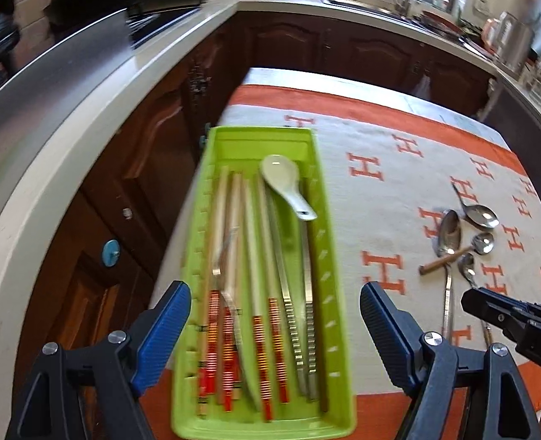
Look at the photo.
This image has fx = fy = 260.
What's the distance from my viewpoint to the surface at x=122, y=82? Answer in a sentence.
Its depth is about 10.1 inches.

What distance separates the surface at x=131, y=80 from the camera? Tell me briefly.
10.2 inches, roughly.

Next, the distance between the surface at x=359, y=209 and the surface at x=122, y=82. Answer in a sentence.
It comes to 13.1 inches.

Compute the depth of the surface at x=359, y=209 in camera coordinates. Tell me briefly.
Maybe 11.0 inches.

which of the surface at x=327, y=71 and the surface at x=232, y=332 does the camera see from farther away
Answer in a sentence.
It's the surface at x=327, y=71.

